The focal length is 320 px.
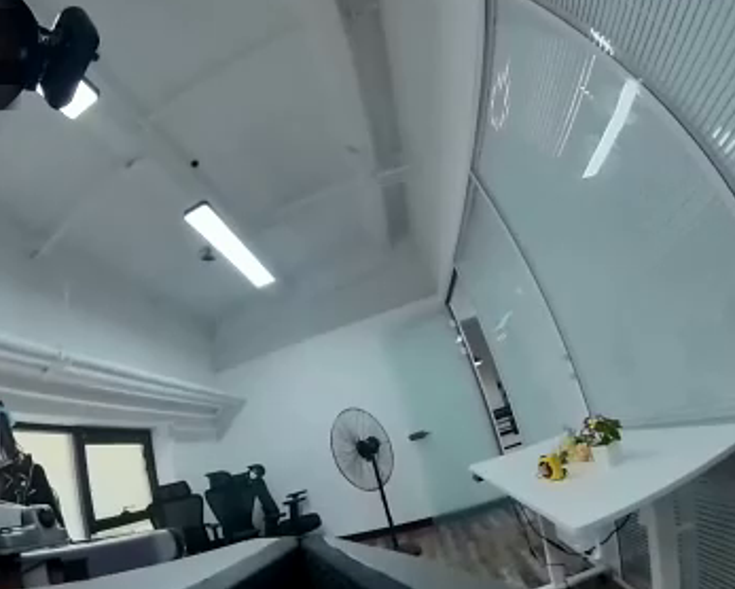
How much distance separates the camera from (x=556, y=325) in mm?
1561

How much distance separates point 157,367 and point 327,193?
2.460 metres

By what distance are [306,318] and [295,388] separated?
35.57 inches

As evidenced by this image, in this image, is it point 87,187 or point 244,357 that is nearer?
point 87,187

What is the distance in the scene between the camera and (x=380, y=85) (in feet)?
8.321

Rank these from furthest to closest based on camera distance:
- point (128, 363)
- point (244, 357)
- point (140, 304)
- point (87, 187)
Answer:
point (244, 357) → point (140, 304) → point (128, 363) → point (87, 187)

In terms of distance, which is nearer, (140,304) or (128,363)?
(128,363)

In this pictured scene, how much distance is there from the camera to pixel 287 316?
4069 millimetres

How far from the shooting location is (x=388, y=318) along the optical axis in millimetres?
3840

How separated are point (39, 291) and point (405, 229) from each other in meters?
3.996

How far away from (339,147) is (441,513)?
3676mm

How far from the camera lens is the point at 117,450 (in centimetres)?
219.8

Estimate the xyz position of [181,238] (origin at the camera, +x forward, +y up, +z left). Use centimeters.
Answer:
(282.8, 61.9, 175.1)

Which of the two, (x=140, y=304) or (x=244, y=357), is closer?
(x=140, y=304)

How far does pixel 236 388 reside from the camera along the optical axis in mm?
3757

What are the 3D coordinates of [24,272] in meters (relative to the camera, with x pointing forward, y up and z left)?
(1.675, 0.364, 2.555)

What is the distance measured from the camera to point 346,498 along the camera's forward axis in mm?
3023

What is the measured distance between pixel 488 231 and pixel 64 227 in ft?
9.864

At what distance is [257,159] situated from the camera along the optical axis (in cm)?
262.9

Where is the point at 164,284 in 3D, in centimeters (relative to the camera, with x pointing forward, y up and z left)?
(320.0, 20.5, 224.3)

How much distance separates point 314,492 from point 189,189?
327.9 centimetres

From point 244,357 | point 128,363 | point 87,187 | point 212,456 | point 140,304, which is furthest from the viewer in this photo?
point 244,357

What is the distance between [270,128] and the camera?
2.430 meters
